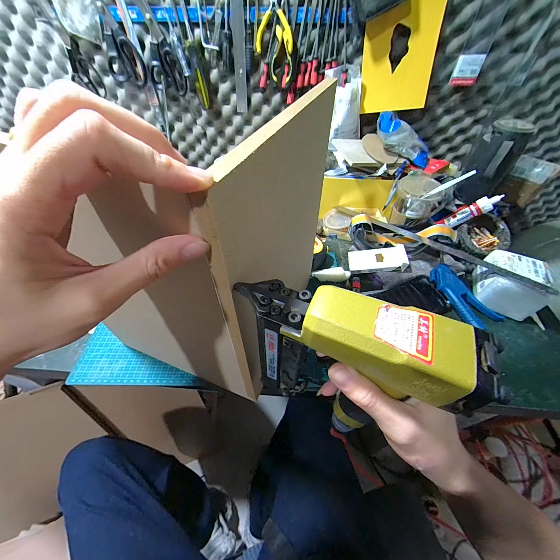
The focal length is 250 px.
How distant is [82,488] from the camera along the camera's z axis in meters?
0.427

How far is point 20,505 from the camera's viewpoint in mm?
671

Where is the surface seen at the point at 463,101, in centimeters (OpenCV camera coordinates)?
(42.3, -41.1, 57.8)

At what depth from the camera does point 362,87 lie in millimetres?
561

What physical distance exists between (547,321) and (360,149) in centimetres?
49.2

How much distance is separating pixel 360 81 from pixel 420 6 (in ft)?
0.451

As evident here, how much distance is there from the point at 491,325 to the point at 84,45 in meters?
1.017

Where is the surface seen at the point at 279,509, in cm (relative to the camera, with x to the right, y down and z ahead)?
(-0.2, 44.4, 48.5)

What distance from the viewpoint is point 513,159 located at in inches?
18.76

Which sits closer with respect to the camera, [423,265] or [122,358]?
[122,358]

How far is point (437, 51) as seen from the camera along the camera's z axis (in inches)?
20.51

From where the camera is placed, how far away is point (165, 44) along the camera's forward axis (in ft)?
1.777

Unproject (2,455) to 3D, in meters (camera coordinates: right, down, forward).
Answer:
(-0.714, 0.452, 0.647)

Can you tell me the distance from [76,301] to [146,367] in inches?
13.35

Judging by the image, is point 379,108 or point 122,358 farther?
point 379,108

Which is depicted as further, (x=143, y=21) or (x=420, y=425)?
(x=143, y=21)

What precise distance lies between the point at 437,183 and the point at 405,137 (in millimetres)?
123

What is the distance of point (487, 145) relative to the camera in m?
0.477

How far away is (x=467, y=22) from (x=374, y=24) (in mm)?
175

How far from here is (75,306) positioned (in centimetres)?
11.1

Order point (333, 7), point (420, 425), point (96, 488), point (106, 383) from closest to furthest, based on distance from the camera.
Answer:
point (420, 425), point (106, 383), point (96, 488), point (333, 7)

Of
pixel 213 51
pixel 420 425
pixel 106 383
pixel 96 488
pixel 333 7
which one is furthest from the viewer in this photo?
pixel 213 51

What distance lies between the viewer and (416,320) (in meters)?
0.137
